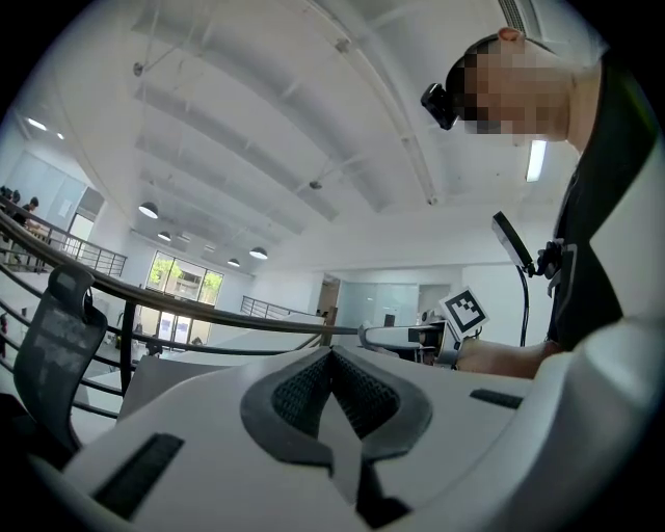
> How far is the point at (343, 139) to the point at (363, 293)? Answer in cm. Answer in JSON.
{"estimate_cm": 460.5}
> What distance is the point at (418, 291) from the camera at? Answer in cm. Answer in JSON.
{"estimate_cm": 441.1}
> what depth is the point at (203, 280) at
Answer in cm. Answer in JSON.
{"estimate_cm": 595.7}
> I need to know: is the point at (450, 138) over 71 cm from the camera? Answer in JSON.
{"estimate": true}
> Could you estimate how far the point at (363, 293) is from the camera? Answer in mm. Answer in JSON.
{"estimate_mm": 5509}
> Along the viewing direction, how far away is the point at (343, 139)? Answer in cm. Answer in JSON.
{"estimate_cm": 219.1}
